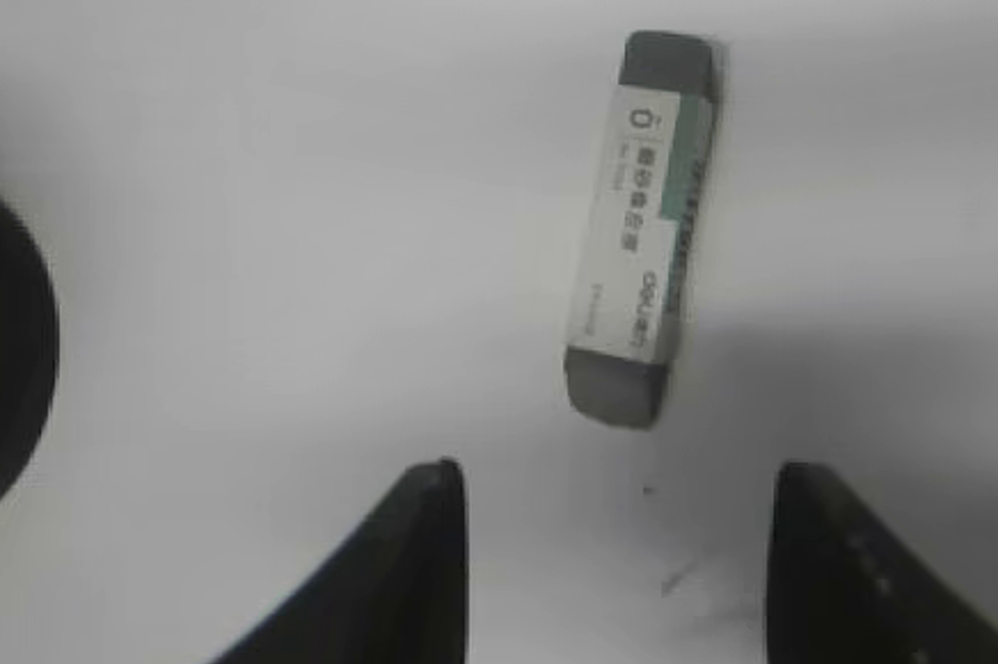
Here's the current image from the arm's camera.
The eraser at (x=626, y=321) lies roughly 6.7 centimeters from the fingertips.
